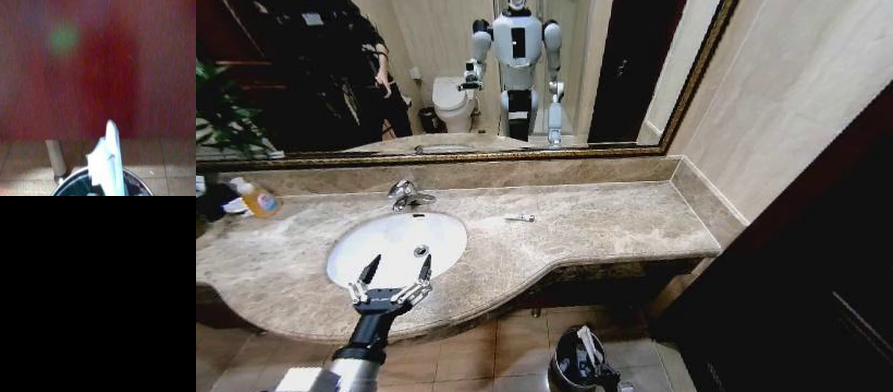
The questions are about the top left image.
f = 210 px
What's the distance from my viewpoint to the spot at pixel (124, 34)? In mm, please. From the lens, the spot at pixel (124, 34) is about 431 mm away.
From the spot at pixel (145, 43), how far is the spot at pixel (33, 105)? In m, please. The distance separating the spot at pixel (145, 43) and the spot at pixel (33, 105) is roughly 0.290 m.
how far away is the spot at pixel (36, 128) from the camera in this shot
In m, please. The z-distance from the camera to the spot at pixel (36, 128) is 0.566 m.
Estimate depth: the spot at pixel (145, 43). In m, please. The distance between the lens and the spot at pixel (145, 43) is 0.436 m.
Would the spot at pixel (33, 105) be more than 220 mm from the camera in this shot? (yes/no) yes
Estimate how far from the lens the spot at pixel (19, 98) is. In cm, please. From the viewpoint of this photo, the spot at pixel (19, 98) is 52.3 cm away.
